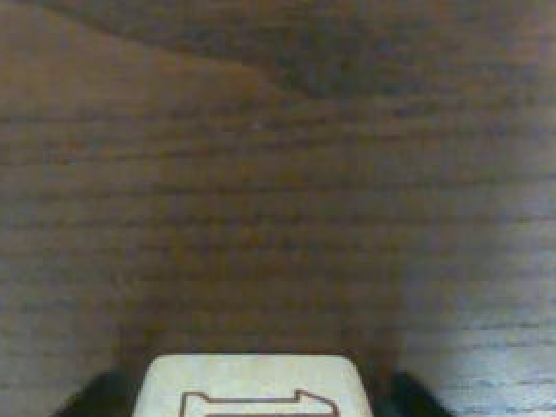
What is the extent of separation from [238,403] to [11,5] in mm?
58

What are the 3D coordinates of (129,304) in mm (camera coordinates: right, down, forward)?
(-21, 13, 94)

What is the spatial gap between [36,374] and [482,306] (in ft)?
0.210

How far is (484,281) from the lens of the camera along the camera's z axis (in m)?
0.096

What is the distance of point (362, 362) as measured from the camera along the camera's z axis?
0.098 meters

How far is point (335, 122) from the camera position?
0.295ft

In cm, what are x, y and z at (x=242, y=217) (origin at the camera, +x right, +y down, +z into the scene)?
(-0.5, 0.1, 9.2)

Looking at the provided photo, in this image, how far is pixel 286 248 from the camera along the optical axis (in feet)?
0.307

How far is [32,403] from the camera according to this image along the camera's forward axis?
0.316 feet

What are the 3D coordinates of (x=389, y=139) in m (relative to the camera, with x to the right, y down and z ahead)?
(0.015, -0.009, 0.091)

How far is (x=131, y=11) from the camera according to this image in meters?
0.085

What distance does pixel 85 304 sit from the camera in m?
0.094

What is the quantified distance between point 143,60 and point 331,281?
40mm

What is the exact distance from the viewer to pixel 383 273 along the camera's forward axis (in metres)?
0.095

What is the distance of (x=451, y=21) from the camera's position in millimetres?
88

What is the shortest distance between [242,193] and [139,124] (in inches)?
0.65

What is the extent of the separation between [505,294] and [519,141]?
0.022 meters

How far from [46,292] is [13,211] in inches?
0.48
